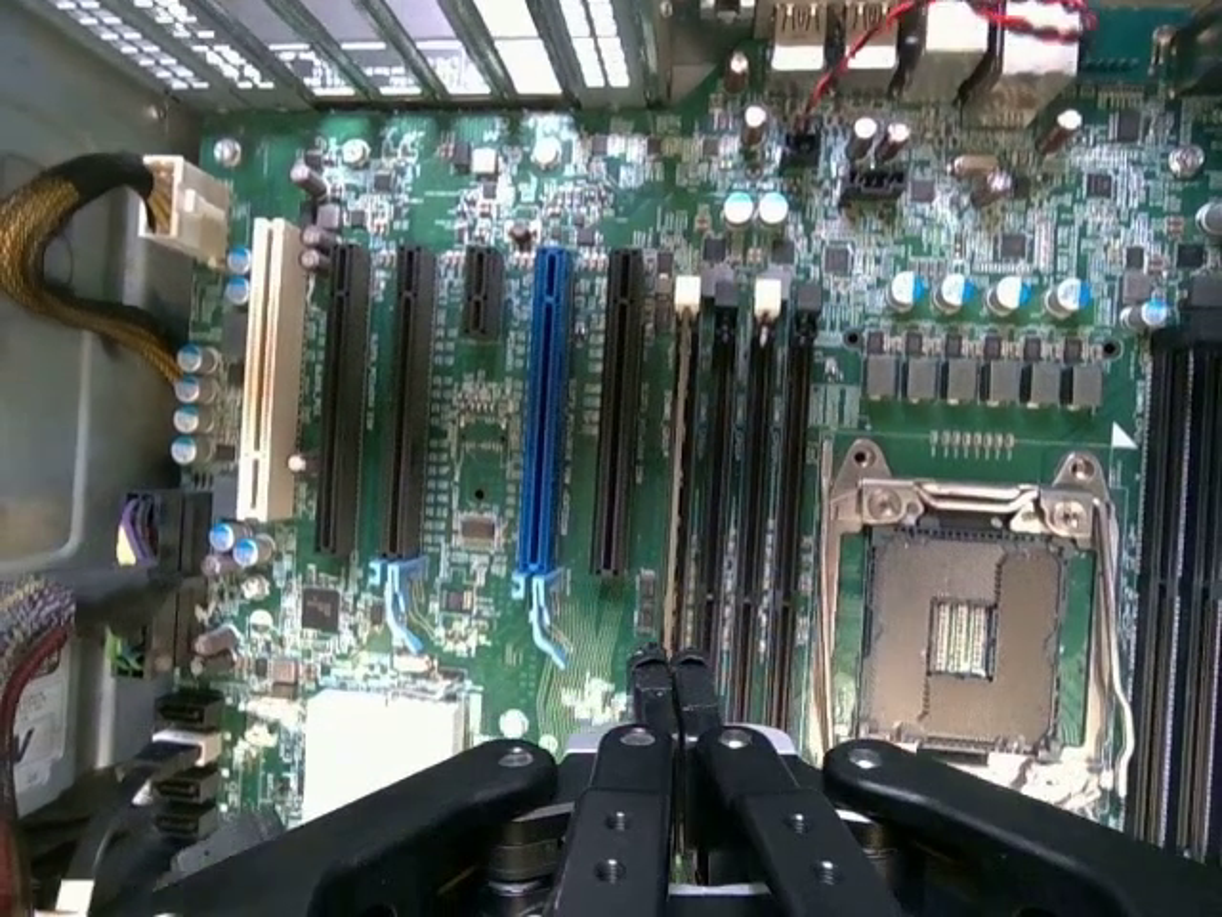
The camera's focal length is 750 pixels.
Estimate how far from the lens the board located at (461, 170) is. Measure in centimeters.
21.9 cm
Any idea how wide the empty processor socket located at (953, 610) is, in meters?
0.049 m
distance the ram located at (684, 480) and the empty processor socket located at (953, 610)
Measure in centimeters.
8.0 cm
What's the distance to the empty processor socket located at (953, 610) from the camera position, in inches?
7.9 in
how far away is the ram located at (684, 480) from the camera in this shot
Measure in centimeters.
20.8 cm
